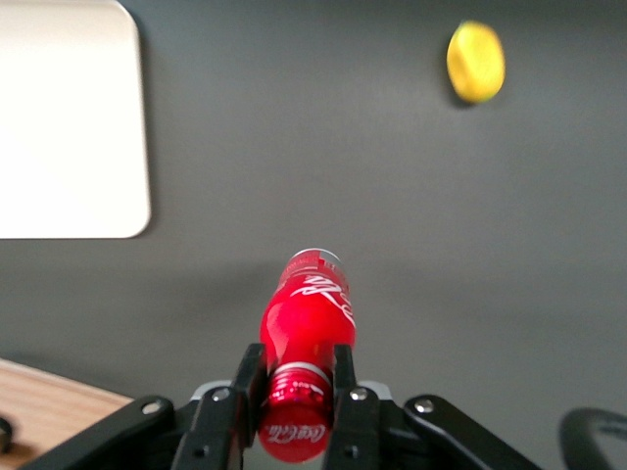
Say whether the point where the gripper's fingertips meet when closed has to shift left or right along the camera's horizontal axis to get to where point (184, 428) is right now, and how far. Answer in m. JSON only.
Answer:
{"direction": "left", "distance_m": 0.025}

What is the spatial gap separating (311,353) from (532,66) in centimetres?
47.5

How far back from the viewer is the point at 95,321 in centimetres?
47.2

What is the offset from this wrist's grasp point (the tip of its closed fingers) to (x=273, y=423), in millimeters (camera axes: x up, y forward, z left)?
(-8, -32, 5)

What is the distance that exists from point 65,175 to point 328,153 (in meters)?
0.313

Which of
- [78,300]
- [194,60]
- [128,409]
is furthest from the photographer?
[78,300]

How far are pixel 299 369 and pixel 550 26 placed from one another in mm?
516

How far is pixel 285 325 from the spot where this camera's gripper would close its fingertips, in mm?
18

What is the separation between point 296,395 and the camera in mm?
123

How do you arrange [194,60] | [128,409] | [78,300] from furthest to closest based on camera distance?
[78,300]
[194,60]
[128,409]

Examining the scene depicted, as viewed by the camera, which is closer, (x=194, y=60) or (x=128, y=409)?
(x=128, y=409)

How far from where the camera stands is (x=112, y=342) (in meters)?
0.478

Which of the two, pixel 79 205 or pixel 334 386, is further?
pixel 79 205

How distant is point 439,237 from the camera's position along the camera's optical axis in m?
0.480

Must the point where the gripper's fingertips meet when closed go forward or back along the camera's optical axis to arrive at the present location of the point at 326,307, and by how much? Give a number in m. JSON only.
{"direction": "forward", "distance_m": 0.021}

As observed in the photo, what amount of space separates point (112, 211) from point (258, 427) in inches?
16.13

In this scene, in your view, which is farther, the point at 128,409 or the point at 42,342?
the point at 42,342

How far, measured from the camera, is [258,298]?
1.571 ft

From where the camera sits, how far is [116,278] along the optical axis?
1.527 feet

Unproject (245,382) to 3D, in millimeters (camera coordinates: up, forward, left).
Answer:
(-48, 122, 23)

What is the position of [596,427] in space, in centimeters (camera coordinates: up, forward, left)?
(-27.7, 54.0, -40.1)

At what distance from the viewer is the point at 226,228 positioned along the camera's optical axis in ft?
1.519

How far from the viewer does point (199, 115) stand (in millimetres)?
441

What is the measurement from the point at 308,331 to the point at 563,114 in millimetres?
474

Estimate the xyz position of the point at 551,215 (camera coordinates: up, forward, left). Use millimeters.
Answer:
(25, 484, -301)

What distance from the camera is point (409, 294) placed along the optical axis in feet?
1.607

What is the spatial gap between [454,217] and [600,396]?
34.4 centimetres
